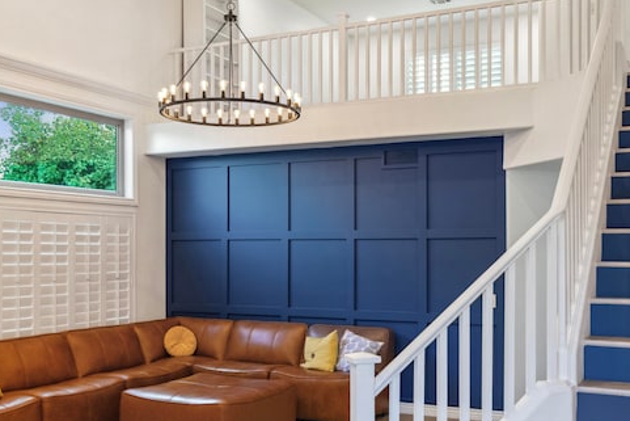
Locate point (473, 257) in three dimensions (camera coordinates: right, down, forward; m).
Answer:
(1.42, 0.42, 5.63)

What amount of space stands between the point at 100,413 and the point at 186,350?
1.43 metres

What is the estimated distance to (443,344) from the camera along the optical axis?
245 centimetres

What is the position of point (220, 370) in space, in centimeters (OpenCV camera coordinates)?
(-86, 146, 584)

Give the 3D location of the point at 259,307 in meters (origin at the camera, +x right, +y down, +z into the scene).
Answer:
(-0.56, 1.00, 6.59)

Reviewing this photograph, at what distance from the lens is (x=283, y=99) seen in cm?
707

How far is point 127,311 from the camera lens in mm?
6551

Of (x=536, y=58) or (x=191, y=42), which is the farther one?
(x=536, y=58)

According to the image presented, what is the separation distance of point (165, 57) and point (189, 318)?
279cm

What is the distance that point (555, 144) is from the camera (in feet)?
16.1

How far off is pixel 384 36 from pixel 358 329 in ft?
18.1

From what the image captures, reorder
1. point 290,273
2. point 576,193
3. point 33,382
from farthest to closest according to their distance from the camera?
point 290,273 → point 33,382 → point 576,193

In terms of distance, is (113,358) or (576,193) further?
(113,358)

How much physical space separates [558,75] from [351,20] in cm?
514

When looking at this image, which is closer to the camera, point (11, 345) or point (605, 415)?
point (605, 415)

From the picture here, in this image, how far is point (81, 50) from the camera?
20.0 feet

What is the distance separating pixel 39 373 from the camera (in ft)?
16.9

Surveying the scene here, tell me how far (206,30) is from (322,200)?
244 cm

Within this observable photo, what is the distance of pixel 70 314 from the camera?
5930 millimetres

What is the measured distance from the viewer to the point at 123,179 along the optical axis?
670 cm

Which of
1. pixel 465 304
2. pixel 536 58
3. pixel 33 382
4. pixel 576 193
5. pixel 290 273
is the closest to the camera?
pixel 465 304

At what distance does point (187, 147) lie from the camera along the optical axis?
6602 mm

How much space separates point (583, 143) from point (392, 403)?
1.67 metres
